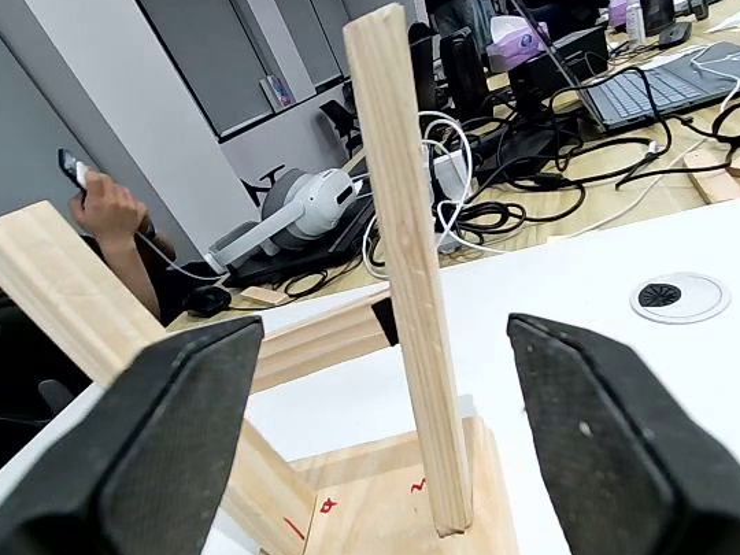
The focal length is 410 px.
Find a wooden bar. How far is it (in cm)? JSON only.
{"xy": [377, 45], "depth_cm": 13.0}
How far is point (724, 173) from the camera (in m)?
0.392
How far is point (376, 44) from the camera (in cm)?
13.0
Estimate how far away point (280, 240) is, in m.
0.665
